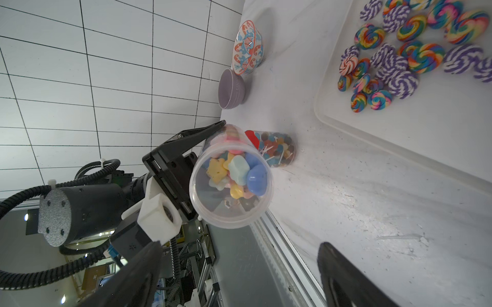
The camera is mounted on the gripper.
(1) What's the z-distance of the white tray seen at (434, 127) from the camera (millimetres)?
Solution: 190 millimeters
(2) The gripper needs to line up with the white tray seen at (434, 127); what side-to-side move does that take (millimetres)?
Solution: right 216 millimeters
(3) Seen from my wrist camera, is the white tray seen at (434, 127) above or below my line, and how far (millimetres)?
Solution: up 27 millimeters
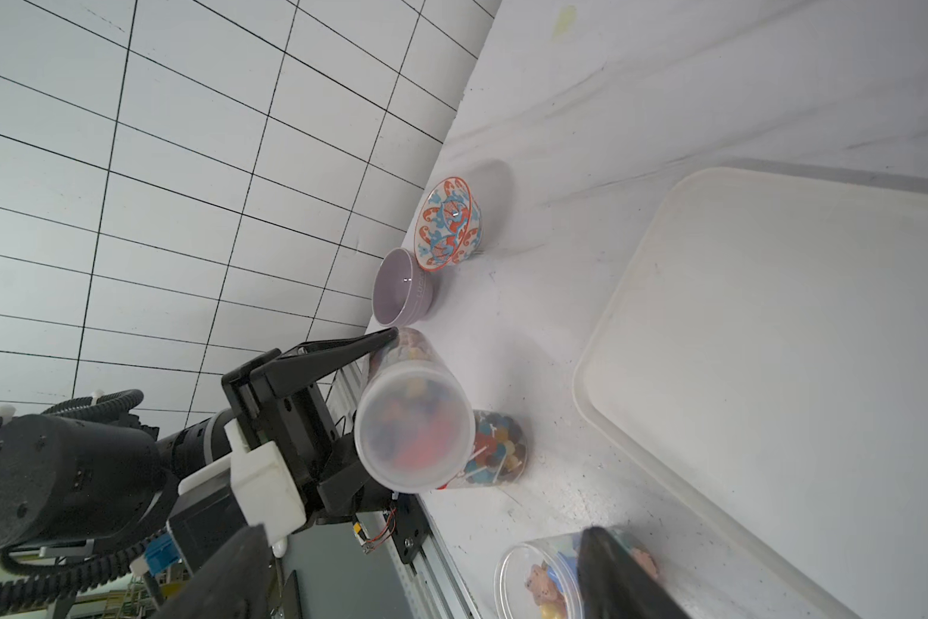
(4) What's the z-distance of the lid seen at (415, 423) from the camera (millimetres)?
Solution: 179 millimeters
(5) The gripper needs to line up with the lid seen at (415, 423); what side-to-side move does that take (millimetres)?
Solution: left 4 millimeters
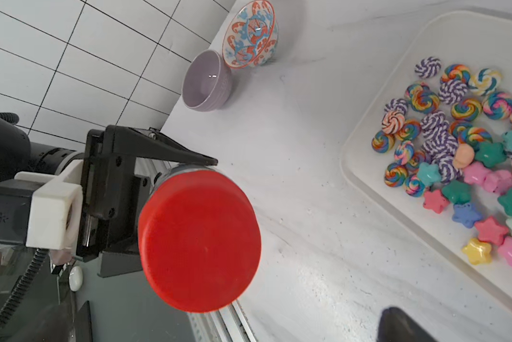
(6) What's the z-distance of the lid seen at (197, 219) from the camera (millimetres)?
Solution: 166 millimeters
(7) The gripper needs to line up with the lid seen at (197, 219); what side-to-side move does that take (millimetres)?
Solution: left 13 millimeters
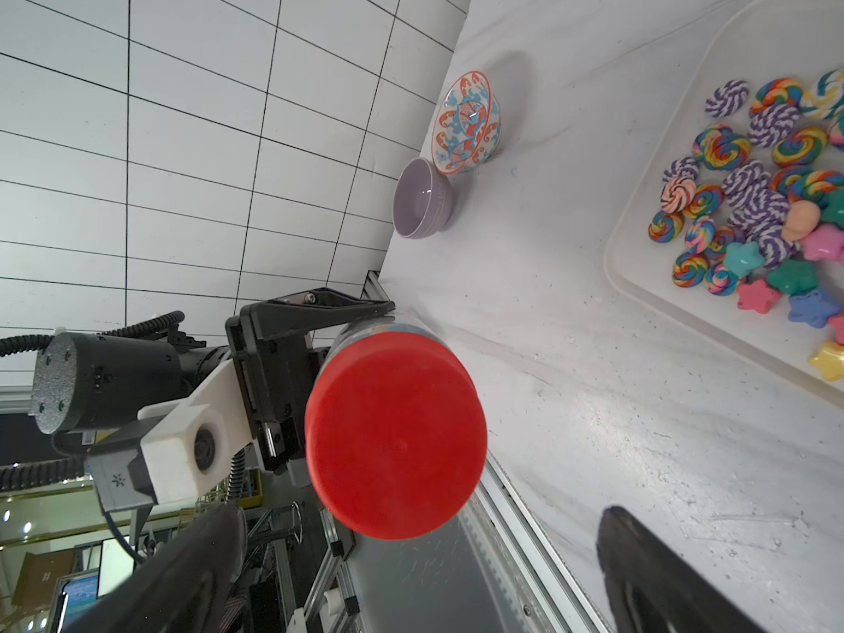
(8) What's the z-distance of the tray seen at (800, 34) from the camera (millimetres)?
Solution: 254 millimeters
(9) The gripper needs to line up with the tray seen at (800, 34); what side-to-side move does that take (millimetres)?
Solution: right 264 millimeters
